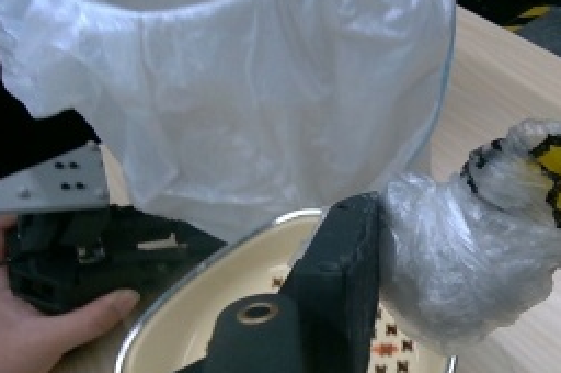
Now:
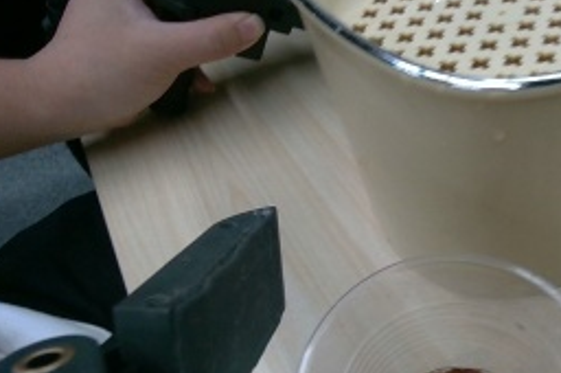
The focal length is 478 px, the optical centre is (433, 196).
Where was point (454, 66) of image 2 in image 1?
out of view
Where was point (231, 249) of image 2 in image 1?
on the gripper
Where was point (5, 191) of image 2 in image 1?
out of view
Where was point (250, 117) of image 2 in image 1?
hidden
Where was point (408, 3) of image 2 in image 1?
hidden
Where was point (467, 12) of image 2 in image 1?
hidden
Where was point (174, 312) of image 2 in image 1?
on the gripper
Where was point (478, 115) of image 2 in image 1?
out of view
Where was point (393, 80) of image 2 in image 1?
out of view
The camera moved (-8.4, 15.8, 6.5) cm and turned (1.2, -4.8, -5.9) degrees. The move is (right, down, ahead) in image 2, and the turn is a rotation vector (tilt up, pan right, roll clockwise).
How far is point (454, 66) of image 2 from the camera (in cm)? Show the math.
Match in image 1: out of view, so can't triangulate
Depth by eye: about 16.6 cm
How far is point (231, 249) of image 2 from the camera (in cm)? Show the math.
Match in image 1: it moves with the camera, so can't triangulate
Depth by eye: about 7.7 cm
